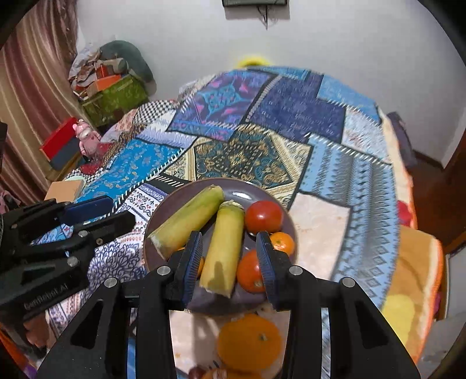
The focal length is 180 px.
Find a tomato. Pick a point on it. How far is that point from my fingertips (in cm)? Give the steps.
Where the fingertips would meet: pixel (229, 243), depth ≈ 12.9 cm
Tomato: pixel (264, 216), depth ≈ 20.5 cm
Forward = object depth - fingertip depth = 20.5 - 12.9 = 7.6 cm
Right of the fingertips ≈ 4.2 cm
Down from the fingertips ≈ -1.0 cm
Straight-line distance = sqrt(forward^2 + right^2 + down^2) = sqrt(7.6^2 + 4.2^2 + (-1.0)^2) = 8.7 cm
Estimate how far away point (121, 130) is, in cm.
83.3
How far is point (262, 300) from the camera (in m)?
0.169
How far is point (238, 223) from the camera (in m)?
0.214
